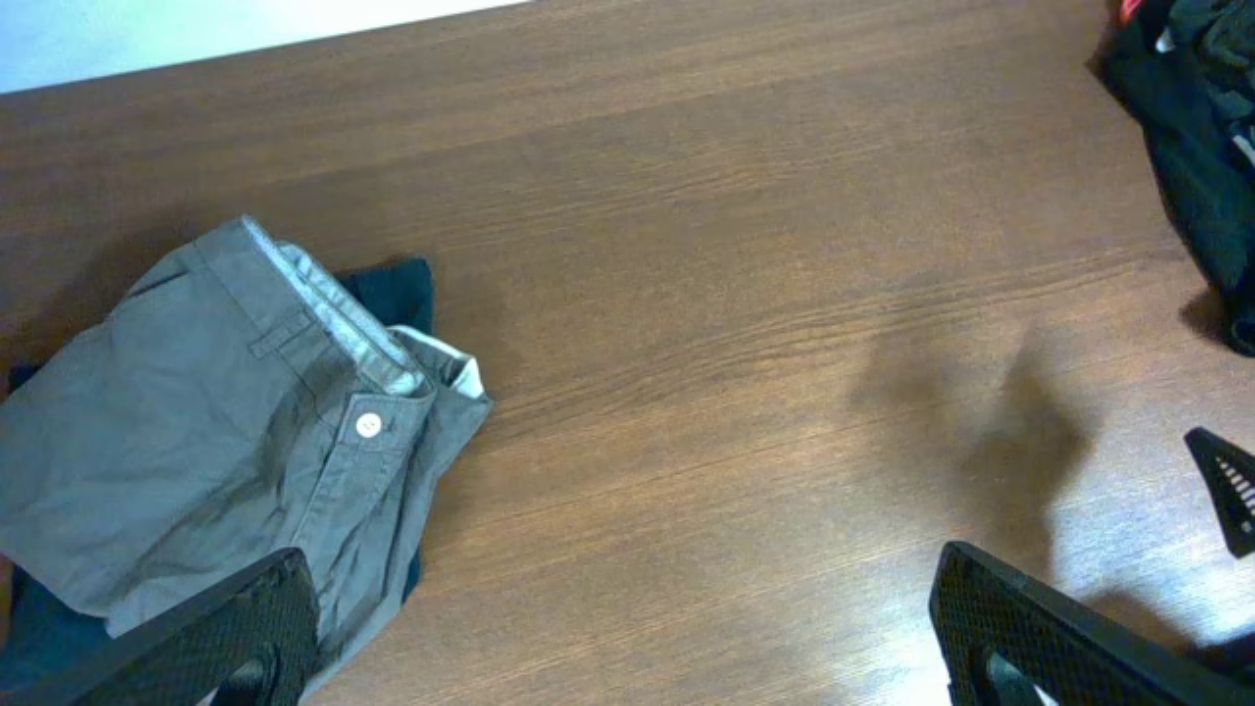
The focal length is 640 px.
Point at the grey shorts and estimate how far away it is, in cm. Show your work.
Location: (199, 452)
Endpoints: (60, 351), (413, 574)
Apparent size = √((413 - 60)² + (574 - 351)²) = 418 px
True size ≈ 26.6 cm
Depth = focal length × true size / apparent size = 640 × 26.6 / 418 = 40.7 cm
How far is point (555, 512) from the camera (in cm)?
49.9
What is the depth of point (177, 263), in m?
0.42
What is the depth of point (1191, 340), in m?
0.57
